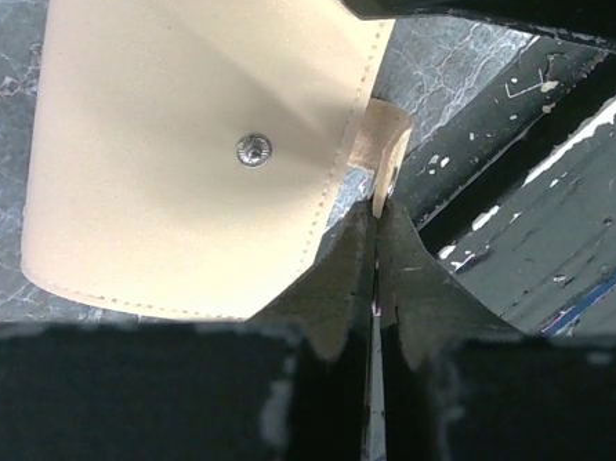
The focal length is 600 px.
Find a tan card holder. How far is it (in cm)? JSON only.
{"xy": [207, 50], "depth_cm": 13.8}
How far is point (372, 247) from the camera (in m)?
0.113
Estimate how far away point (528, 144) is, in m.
0.197
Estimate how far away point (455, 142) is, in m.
0.192
